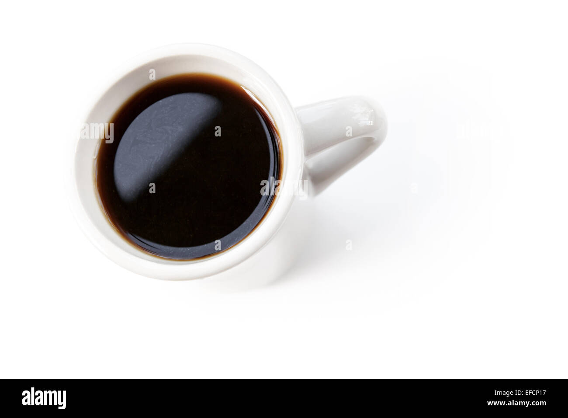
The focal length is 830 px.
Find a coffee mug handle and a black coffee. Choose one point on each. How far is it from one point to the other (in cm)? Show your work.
Coffee mug handle: pixel (339, 136), depth ≈ 30.2 cm
Black coffee: pixel (187, 166), depth ≈ 30.7 cm
Offset across the image ≈ 5.7 cm
Depth offset = 30.7 - 30.2 = 0.5 cm
Distance = √(offset across the image² + depth offset²) = √(5.7² + 0.5²) = 5.7 cm
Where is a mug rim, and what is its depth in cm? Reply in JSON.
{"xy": [258, 231], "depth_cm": 28.0}
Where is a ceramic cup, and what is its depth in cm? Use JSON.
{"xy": [301, 160], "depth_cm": 28.2}
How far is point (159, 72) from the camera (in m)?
0.30
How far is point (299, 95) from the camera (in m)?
0.40
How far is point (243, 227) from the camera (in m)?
0.30
